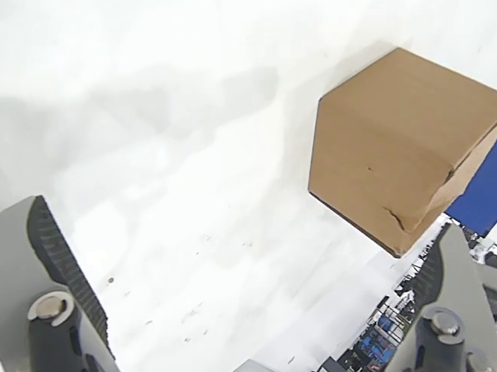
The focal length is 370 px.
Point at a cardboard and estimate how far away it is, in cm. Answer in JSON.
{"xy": [404, 135], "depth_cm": 18.6}
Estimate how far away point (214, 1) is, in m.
0.12
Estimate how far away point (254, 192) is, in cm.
21.8
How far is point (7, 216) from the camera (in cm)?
9.5
